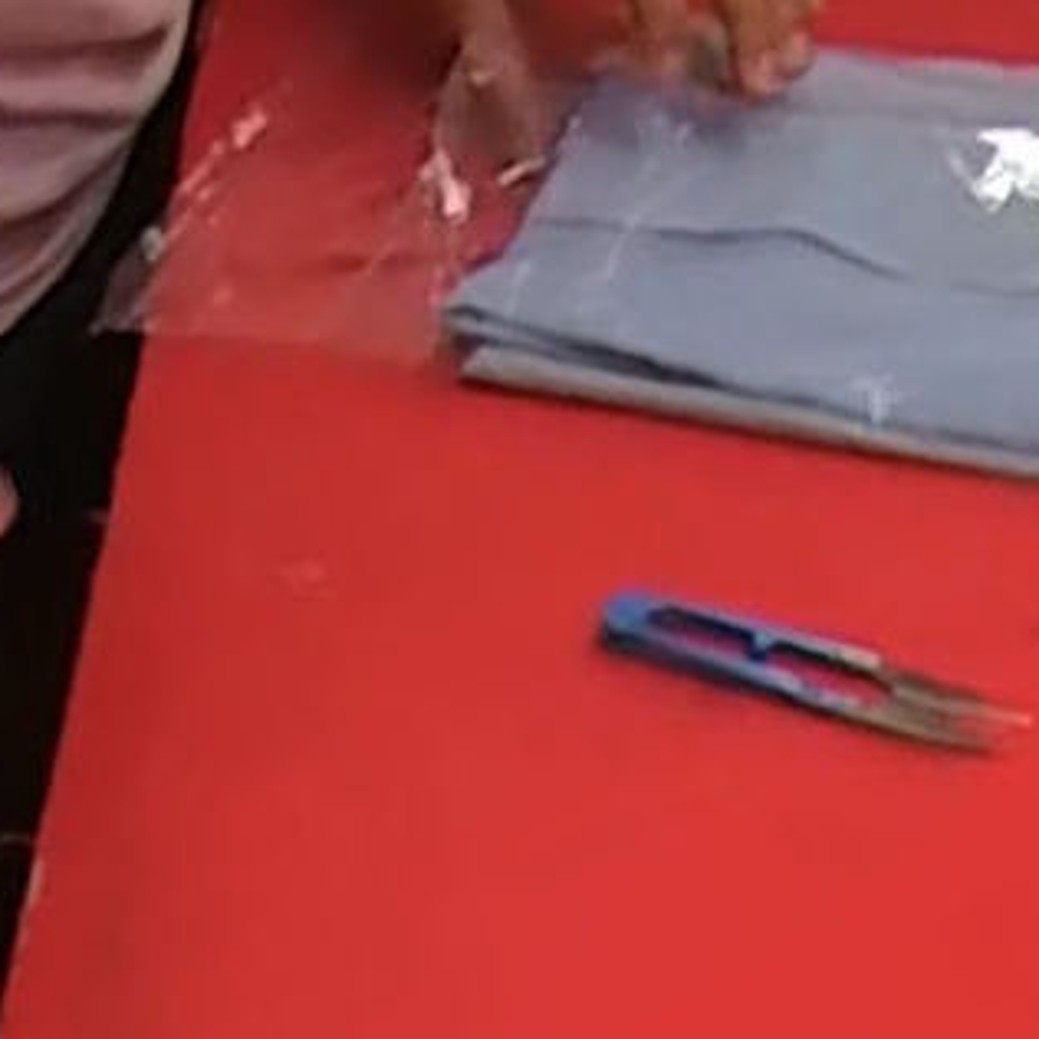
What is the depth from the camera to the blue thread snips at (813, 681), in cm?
60.6
